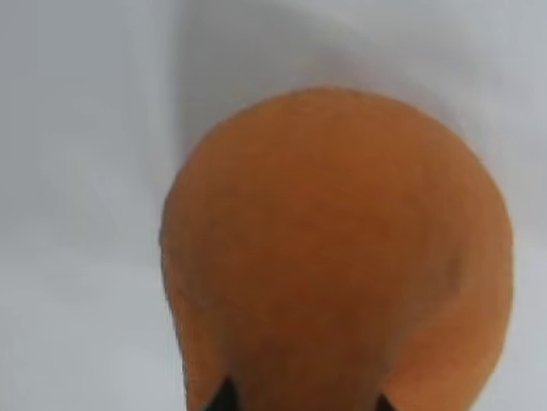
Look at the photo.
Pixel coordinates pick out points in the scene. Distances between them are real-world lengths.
point (41, 267)–point (274, 64) distance: 0.079 meters
point (364, 77) distance from lens: 0.134 meters
larger camera distance point (124, 107) or point (305, 348): Point (124, 107)
estimated 3D distance, point (241, 27) to point (305, 348): 0.072 meters
point (274, 64) distance from lens: 0.137 meters
distance camera to point (41, 267): 0.169 meters
point (488, 107) distance to camera: 0.131 meters
range to point (241, 27): 0.135 meters
